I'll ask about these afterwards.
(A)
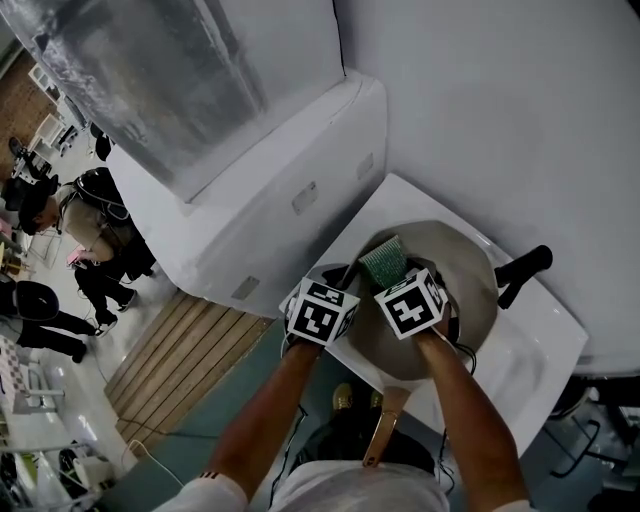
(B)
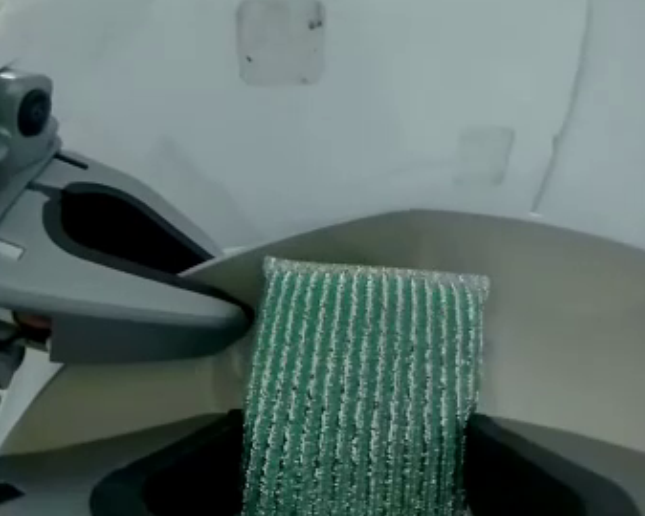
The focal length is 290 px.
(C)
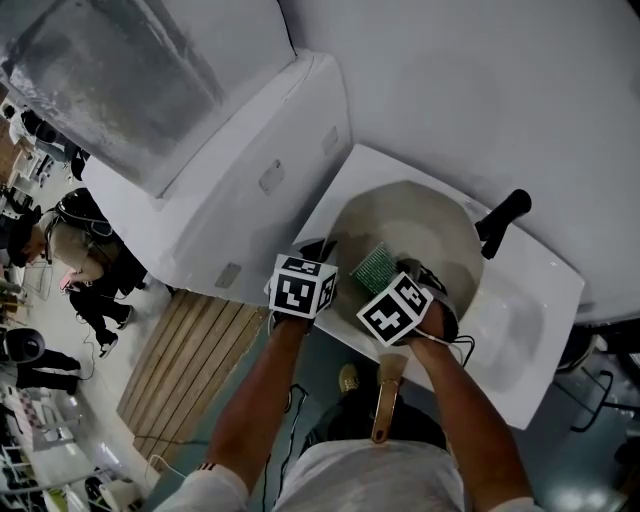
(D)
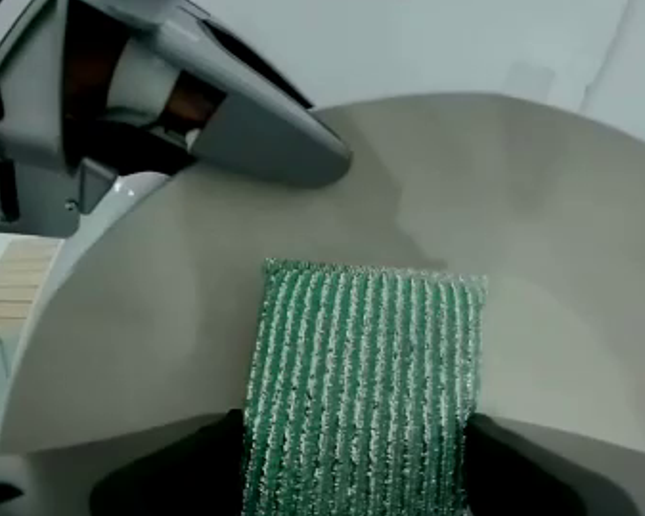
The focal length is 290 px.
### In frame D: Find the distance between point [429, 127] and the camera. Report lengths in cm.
13.8 centimetres

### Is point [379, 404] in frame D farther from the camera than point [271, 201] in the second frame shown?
No

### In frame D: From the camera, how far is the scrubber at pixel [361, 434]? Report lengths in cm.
7.2 centimetres

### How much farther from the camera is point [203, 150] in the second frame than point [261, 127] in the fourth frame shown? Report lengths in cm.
11.0 centimetres

